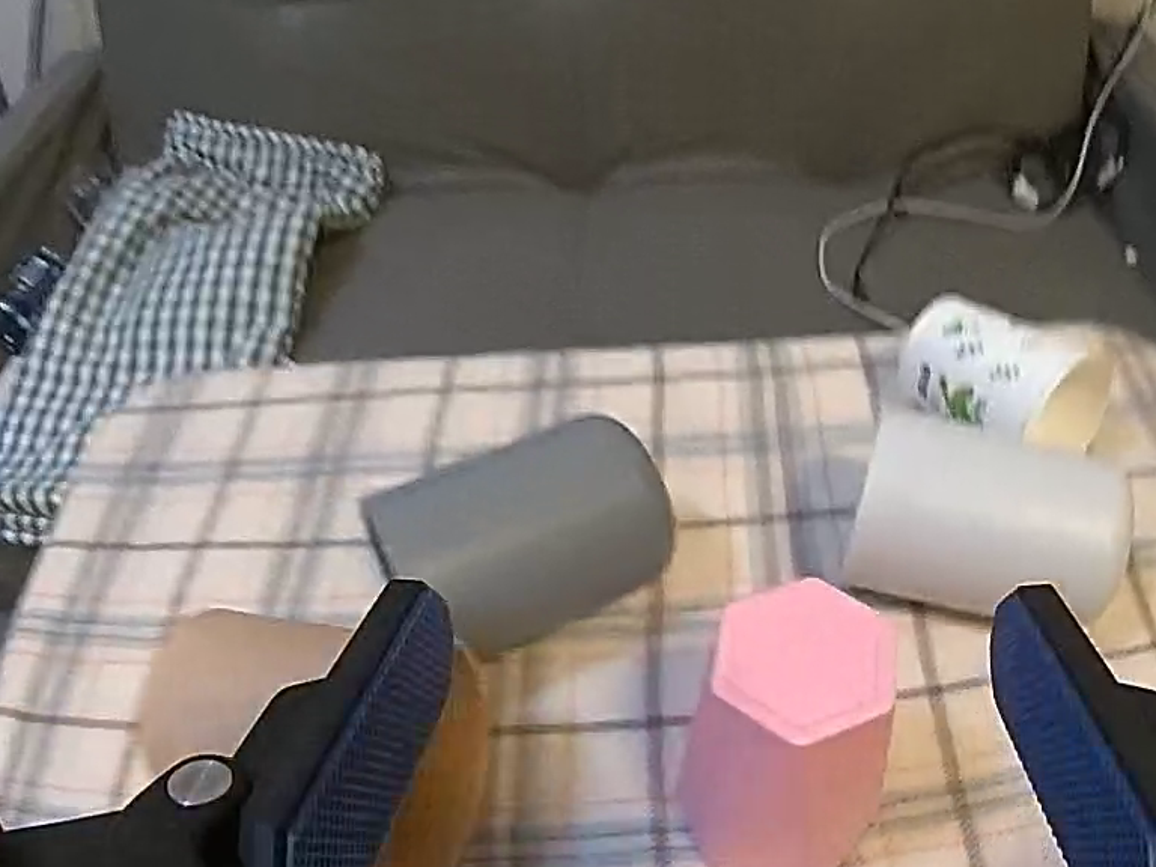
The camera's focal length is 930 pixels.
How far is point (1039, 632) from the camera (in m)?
0.101
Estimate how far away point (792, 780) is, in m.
0.222
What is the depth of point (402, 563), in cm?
28.5
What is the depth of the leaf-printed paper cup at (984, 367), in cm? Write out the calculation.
True size ≈ 9.8 cm
Opposite edges: (903, 343), (1107, 404)
Apparent size = sqrt((1107 - 903)^2 + (404 - 343)^2) = 213 px
Distance from the camera = focal length * true size / apparent size = 930 * 9.8 / 213 = 42.8 cm
